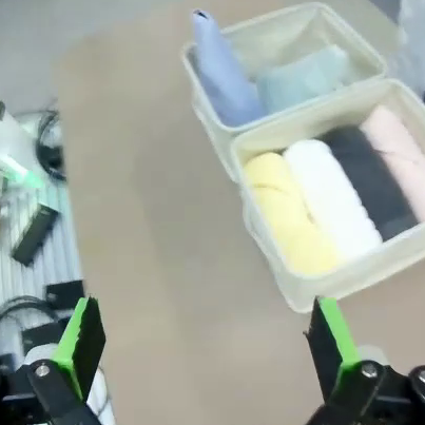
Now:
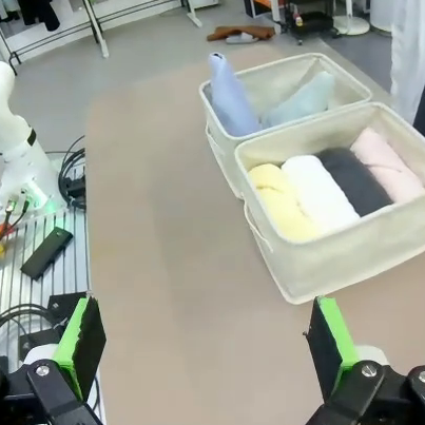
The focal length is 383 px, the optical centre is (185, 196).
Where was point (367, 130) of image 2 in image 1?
[380, 107]
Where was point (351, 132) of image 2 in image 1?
[362, 110]
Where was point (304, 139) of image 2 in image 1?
[309, 122]
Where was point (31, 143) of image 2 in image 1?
[0, 118]
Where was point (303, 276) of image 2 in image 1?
[309, 296]
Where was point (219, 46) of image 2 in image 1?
out of view
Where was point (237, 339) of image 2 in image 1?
[241, 350]
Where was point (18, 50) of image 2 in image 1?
out of view
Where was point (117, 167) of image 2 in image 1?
[97, 142]
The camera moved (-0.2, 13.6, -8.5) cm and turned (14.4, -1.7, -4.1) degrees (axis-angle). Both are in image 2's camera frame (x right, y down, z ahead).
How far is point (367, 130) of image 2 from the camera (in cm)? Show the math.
In image 1: (380, 107)
Lens distortion: too large to triangulate
Estimated depth ≈ 61.5 cm
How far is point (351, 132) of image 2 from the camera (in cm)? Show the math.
In image 1: (362, 110)
Lens distortion: too large to triangulate
Estimated depth ≈ 61.6 cm
